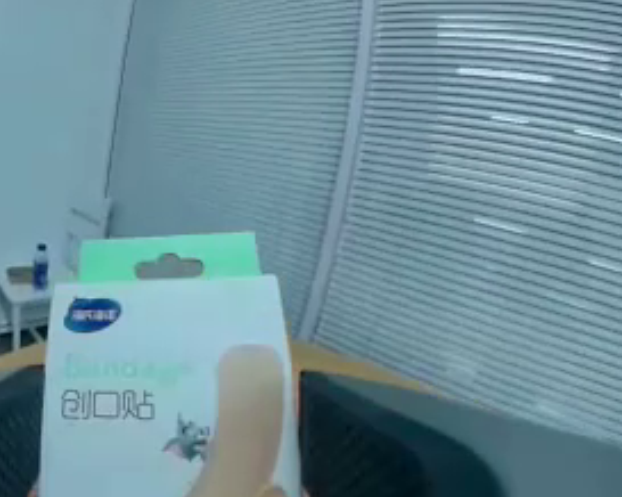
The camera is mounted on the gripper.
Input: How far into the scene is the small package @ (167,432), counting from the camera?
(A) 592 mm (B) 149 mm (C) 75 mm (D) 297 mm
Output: C
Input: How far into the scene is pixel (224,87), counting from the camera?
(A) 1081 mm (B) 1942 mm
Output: A
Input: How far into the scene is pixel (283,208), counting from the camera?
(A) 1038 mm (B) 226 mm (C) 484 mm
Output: A
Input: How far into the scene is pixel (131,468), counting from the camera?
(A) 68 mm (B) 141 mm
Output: A
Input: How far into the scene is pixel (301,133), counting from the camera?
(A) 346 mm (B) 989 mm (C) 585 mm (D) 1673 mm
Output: B
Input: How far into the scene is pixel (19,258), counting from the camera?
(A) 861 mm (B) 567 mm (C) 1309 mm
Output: C
